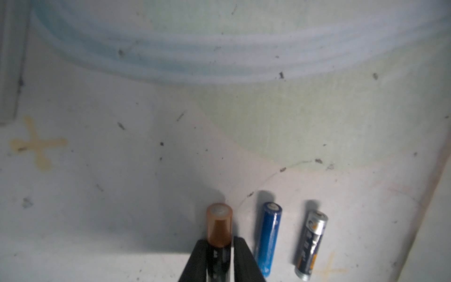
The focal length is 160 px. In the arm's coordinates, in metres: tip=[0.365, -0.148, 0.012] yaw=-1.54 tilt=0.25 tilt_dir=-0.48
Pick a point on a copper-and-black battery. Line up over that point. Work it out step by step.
Copper-and-black battery: pixel (219, 227)
Where the gripper would land: (221, 238)
Offset right in the image ≈ -0.003 m
Offset up in the image ≈ 0.015 m
Image right, in the arm's axes = (cos(yaw), sin(yaw)) = (cos(-1.54), sin(-1.54)) = (0.031, -1.000)
Image up, in the arm's axes = (-sin(yaw), cos(yaw)) = (1.000, 0.031)
Move = offset right × image right + offset up × image up = -0.003 × (0.031, -1.000) + 0.015 × (1.000, 0.031) = (0.015, 0.003) m
New position = tip + move = (0.365, -0.148) + (0.015, 0.003) = (0.380, -0.145) m
Distance to move = √(0.015² + 0.003²) = 0.015 m
Already lined up (within 0.02 m)? 0.015 < 0.02, so yes
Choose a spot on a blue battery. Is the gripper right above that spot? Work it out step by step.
Blue battery: pixel (268, 239)
Where the gripper would land: (221, 238)
Offset right in the image ≈ 0.025 m
Offset up in the image ≈ 0.004 m
Image right, in the arm's axes = (cos(yaw), sin(yaw)) = (cos(-1.54), sin(-1.54)) = (0.031, -1.000)
Image up, in the arm's axes = (-sin(yaw), cos(yaw)) = (1.000, 0.031)
Move = offset right × image right + offset up × image up = 0.025 × (0.031, -1.000) + 0.004 × (1.000, 0.031) = (0.005, -0.025) m
New position = tip + move = (0.365, -0.148) + (0.005, -0.025) = (0.370, -0.173) m
Distance to move = √(0.005² + (-0.025)²) = 0.025 m
Lined up (within 0.02 m)? 0.025 ≥ 0.02, so no
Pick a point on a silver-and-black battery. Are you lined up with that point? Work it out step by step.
Silver-and-black battery: pixel (311, 244)
Where the gripper would land: (221, 238)
Offset right in the image ≈ 0.053 m
Offset up in the image ≈ -0.003 m
Image right, in the arm's axes = (cos(yaw), sin(yaw)) = (cos(-1.54), sin(-1.54)) = (0.031, -1.000)
Image up, in the arm's axes = (-sin(yaw), cos(yaw)) = (1.000, 0.031)
Move = offset right × image right + offset up × image up = 0.053 × (0.031, -1.000) + (-0.003) × (1.000, 0.031) = (-0.001, -0.053) m
New position = tip + move = (0.365, -0.148) + (-0.001, -0.053) = (0.364, -0.201) m
Distance to move = √((-0.001)² + (-0.053)²) = 0.053 m
Lined up (within 0.02 m)? 0.053 ≥ 0.02, so no
